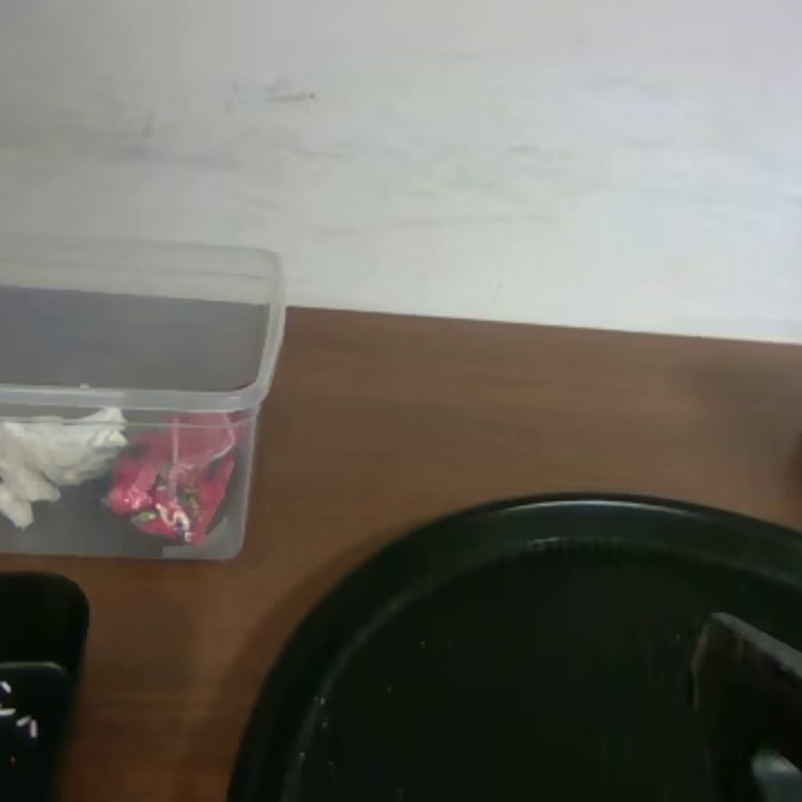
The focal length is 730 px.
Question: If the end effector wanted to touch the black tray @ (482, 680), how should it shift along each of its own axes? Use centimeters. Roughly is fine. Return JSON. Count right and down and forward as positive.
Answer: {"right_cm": 6, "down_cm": 16, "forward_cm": 15}

